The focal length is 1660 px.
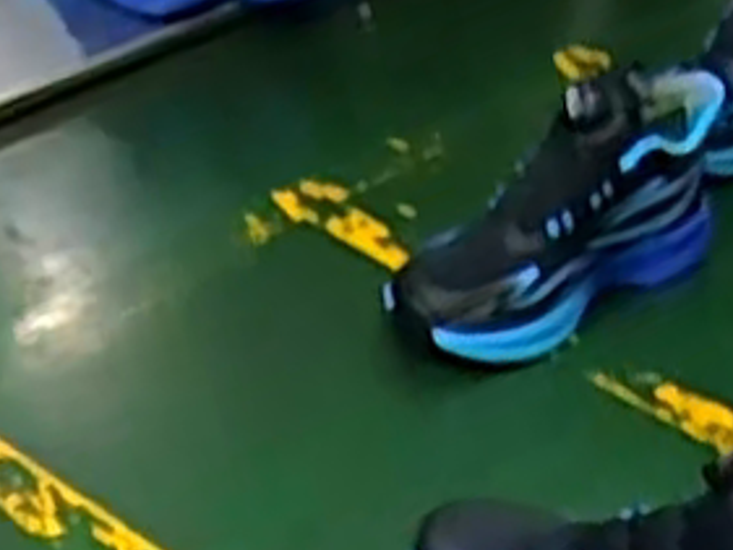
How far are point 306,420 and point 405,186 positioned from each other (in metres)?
0.234

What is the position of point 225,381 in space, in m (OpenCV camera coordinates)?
(-0.082, 0.063, 0.985)

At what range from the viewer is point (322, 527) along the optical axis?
93.3 centimetres

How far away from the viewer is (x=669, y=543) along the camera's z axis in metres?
0.687

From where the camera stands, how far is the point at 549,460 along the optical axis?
92.9cm

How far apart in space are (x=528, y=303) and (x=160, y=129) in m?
0.350

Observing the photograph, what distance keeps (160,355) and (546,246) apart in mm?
237

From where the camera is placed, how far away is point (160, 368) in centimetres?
99.2

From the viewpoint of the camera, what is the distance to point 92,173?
1.126 m

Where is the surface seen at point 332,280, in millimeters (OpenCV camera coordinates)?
(-20, 3, 1016)

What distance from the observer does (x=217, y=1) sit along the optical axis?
130.6cm

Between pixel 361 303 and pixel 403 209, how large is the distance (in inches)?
4.67

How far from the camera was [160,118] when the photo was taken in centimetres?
118.5

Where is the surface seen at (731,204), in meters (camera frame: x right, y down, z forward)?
(0.282, -0.055, 1.272)

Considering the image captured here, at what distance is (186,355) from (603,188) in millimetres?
266

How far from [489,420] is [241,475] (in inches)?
5.77

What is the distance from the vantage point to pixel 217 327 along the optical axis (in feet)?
3.297

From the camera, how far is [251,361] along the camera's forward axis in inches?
39.01
